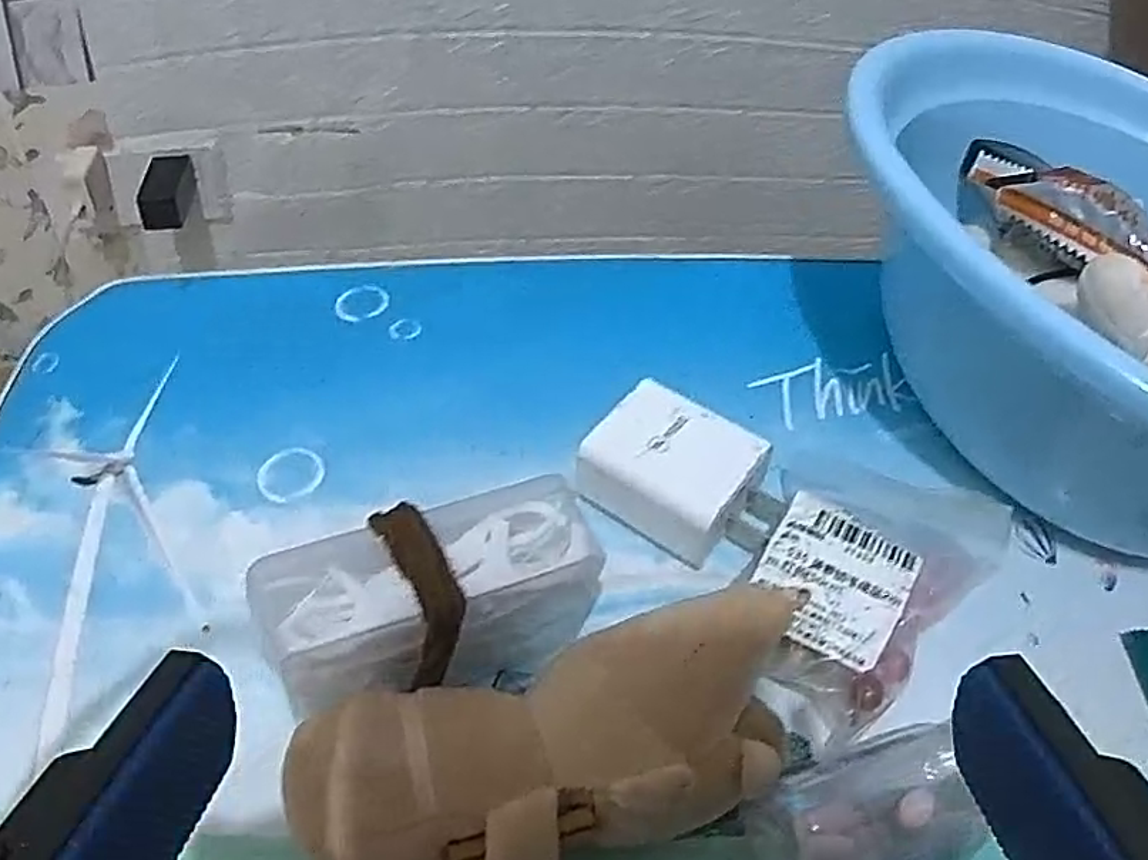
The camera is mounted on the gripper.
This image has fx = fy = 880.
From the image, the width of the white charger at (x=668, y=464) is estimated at 0.046 m.
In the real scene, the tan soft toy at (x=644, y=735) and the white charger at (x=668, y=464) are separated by 0.090 m, point to point.
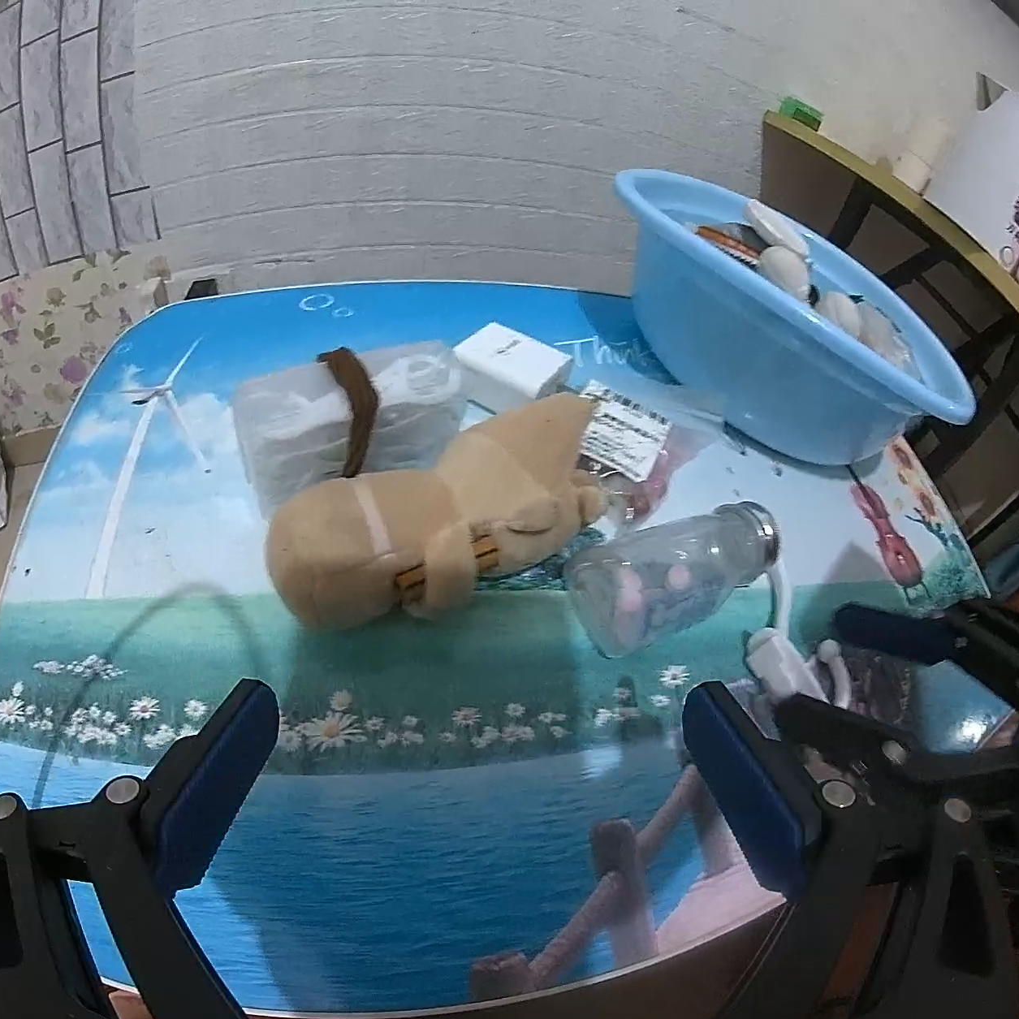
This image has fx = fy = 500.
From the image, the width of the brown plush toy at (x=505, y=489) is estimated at 0.039 m.
